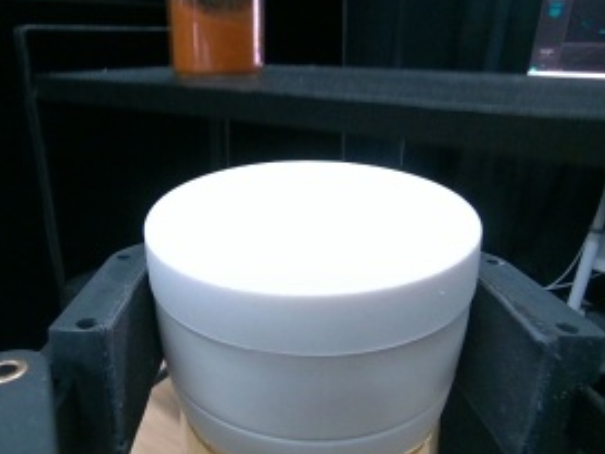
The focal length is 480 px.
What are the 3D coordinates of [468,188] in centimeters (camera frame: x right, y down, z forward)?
(74.3, -17.3, 226.9)

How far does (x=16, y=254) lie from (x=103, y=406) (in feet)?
3.96

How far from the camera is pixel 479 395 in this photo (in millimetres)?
81

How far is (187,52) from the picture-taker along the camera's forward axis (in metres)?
0.28

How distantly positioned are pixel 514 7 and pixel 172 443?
214.3 cm

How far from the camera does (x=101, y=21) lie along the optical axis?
1142 millimetres

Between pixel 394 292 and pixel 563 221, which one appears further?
pixel 563 221

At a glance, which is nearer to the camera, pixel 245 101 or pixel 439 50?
pixel 245 101

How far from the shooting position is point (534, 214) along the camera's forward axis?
2141 millimetres

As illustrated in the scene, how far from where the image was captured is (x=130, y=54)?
4.161 feet

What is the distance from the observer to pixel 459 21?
2039mm

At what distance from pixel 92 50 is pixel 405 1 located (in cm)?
96.4

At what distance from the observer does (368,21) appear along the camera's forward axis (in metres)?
1.60

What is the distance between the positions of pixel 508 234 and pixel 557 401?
2332 millimetres

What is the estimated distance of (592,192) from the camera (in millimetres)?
1991

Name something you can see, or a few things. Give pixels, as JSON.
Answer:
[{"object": "white lid", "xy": [312, 277]}]

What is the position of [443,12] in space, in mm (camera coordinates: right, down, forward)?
(518, -795, 1870)

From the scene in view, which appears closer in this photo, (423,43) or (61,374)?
(61,374)
